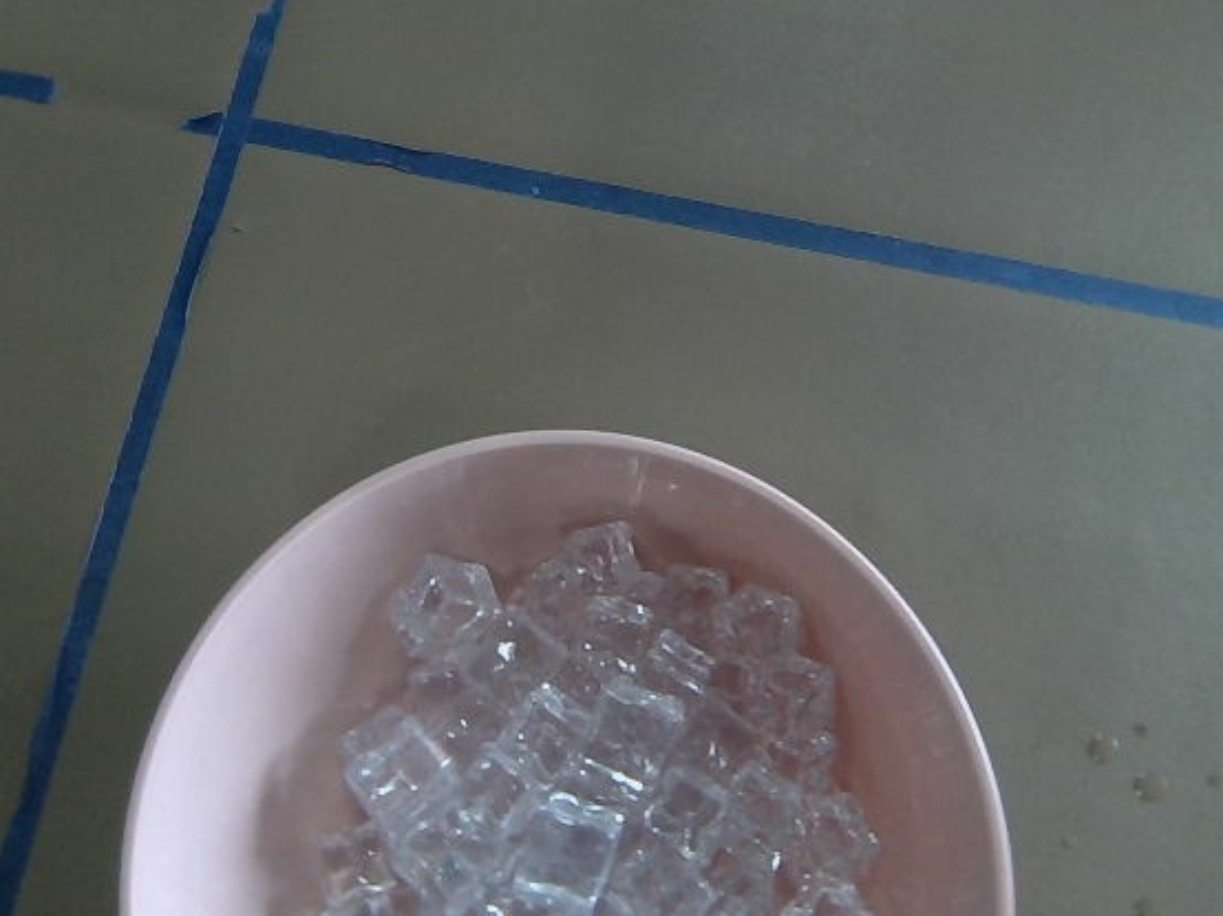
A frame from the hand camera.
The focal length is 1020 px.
The ice at (444, 608) lies at roughly 0.302 metres from the camera.
From where the picture was taken, the pink bowl is about 0.275 metres away.
The real width of the ice at (444, 608) is roughly 0.031 metres.
